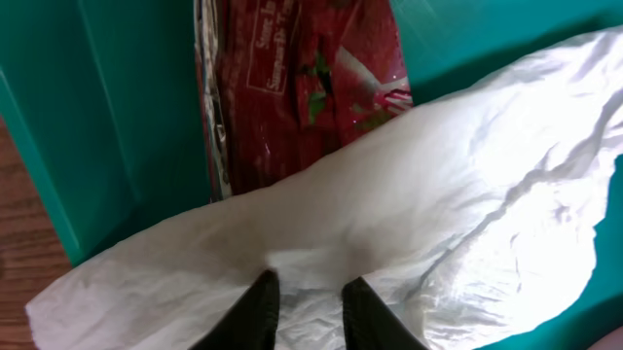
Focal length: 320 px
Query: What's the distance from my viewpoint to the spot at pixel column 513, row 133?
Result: The estimated depth of the spot at pixel column 513, row 133 from the camera is 8.0 centimetres.
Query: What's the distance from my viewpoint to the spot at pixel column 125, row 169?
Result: The estimated depth of the spot at pixel column 125, row 169 from the camera is 9.4 centimetres.
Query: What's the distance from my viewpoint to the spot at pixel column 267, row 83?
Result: The estimated depth of the spot at pixel column 267, row 83 from the camera is 7.8 centimetres.
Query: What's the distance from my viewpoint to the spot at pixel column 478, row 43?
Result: The estimated depth of the spot at pixel column 478, row 43 from the camera is 7.8 centimetres.
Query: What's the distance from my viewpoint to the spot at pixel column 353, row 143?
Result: The estimated depth of the spot at pixel column 353, row 143 from the camera is 8.1 centimetres.
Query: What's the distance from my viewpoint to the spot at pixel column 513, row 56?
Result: The estimated depth of the spot at pixel column 513, row 56 from the camera is 8.0 centimetres.
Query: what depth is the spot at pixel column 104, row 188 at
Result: The estimated depth of the spot at pixel column 104, row 188 from the camera is 9.1 centimetres.
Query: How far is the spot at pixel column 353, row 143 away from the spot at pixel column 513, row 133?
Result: As the crow flies, the spot at pixel column 353, row 143 to the spot at pixel column 513, row 133 is 4.1 centimetres.
